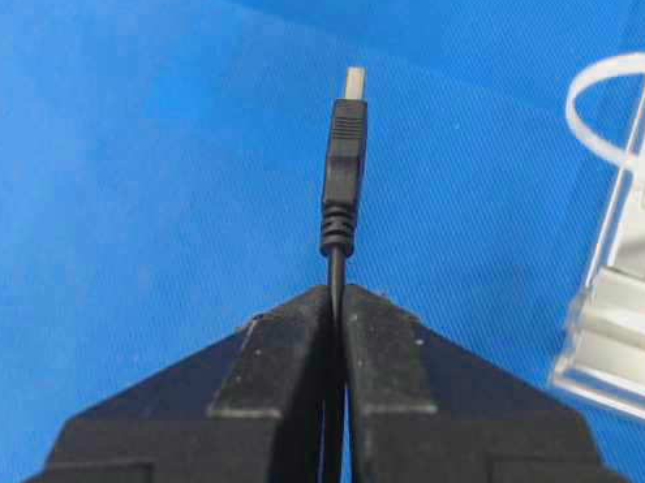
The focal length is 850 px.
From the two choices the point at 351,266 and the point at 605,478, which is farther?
the point at 351,266

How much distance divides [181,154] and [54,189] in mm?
41

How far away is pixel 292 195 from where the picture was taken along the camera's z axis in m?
0.26

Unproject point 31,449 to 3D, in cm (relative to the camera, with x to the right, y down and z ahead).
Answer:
(-8.1, 5.8, 23.6)

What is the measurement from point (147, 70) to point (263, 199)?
0.203 ft

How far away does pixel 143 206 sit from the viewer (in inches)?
10.34

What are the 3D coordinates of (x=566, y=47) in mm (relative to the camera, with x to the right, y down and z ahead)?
(79, -63, 274)

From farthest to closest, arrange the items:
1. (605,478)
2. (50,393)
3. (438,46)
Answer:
1. (438,46)
2. (50,393)
3. (605,478)

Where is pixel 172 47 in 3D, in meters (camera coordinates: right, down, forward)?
(-0.050, -0.064, 0.285)

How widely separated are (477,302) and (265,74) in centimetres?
10.2

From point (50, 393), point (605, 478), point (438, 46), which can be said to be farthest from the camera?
point (438, 46)

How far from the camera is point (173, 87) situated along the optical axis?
279 millimetres

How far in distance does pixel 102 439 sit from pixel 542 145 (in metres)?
0.21

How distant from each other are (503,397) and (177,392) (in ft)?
0.11

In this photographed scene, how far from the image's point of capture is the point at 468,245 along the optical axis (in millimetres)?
251

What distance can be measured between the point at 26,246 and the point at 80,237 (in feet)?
0.05

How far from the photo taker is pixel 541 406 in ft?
0.27

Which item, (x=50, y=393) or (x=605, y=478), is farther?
(x=50, y=393)

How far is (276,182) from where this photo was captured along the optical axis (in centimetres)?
26.3

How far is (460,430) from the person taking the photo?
78 millimetres

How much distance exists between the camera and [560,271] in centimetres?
24.6

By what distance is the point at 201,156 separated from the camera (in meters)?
0.27

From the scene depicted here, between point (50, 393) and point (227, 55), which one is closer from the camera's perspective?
point (50, 393)
